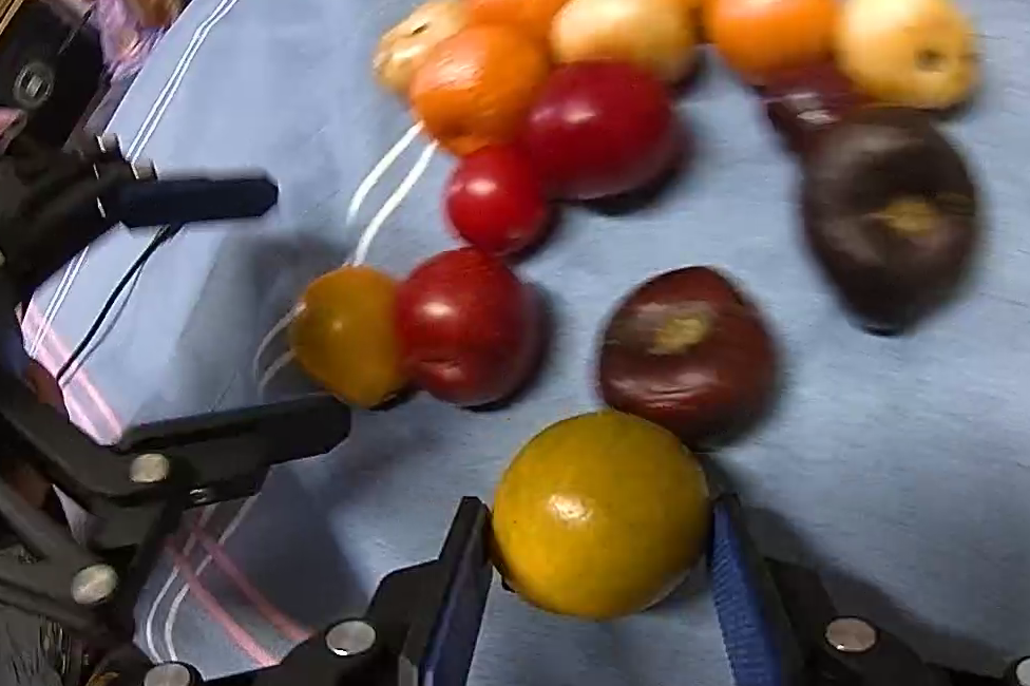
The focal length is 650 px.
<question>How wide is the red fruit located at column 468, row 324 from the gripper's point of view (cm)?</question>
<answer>3.6 cm</answer>
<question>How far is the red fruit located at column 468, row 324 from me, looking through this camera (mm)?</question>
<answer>148 mm</answer>
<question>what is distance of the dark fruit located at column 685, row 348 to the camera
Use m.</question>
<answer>0.134 m</answer>
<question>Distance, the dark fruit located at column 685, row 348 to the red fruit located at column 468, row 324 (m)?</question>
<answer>0.051 m</answer>
